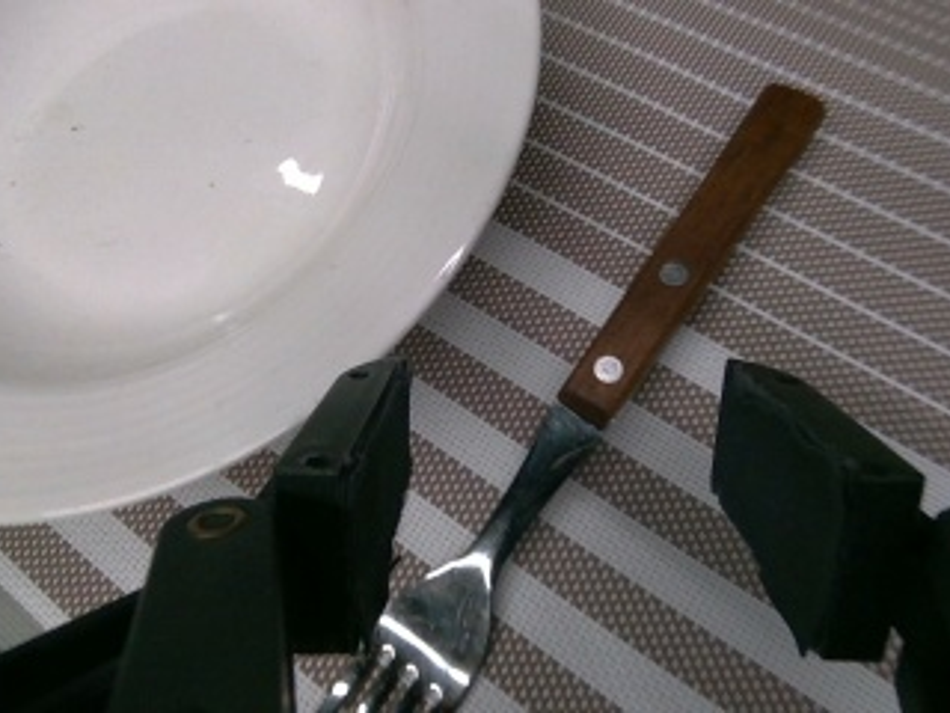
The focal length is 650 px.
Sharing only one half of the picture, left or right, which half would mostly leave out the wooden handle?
Left.
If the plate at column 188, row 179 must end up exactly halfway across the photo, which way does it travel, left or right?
Right.
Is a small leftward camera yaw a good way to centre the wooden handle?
No.
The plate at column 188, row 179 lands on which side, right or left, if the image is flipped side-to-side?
Right.
